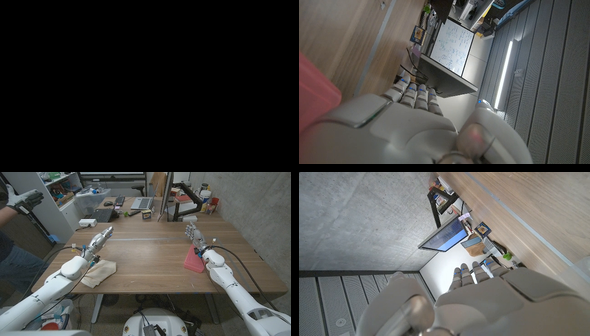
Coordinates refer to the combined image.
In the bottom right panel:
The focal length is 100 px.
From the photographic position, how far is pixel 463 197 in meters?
0.609

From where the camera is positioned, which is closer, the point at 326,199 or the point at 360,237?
the point at 326,199

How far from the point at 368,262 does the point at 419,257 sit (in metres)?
0.963

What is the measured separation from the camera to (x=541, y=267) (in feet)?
1.282

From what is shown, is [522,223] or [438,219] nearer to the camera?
[522,223]

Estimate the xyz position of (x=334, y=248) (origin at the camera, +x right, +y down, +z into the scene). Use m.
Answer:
(-1.170, -0.100, 1.069)

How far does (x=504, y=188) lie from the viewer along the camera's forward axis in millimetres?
268

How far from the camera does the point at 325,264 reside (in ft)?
3.732

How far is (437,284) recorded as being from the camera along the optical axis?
2.524 meters

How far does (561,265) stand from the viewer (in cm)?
28.5

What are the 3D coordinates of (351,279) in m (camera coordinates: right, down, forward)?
(-1.257, 0.250, 1.362)

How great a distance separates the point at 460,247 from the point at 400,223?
146.6 cm

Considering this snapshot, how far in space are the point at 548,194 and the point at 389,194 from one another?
1209 mm

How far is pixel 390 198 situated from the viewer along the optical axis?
40.90 inches

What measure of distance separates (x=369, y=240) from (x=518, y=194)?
1495 mm

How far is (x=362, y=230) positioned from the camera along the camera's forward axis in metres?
1.104

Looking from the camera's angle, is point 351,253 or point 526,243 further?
point 351,253
